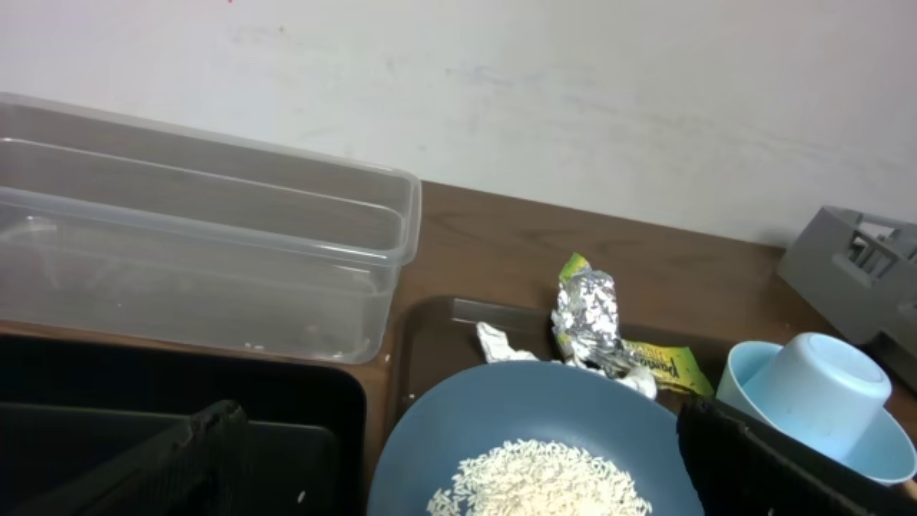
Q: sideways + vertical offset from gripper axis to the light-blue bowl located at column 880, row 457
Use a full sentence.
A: Move the gripper 27.7 cm to the right and 18.1 cm down.
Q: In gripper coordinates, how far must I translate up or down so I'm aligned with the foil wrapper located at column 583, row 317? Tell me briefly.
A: It's 12.9 cm down in the gripper's frame.
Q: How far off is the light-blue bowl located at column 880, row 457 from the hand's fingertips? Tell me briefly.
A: My estimate: 36.2 cm.
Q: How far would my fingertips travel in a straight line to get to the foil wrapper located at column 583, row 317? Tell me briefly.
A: 28.7 cm away.
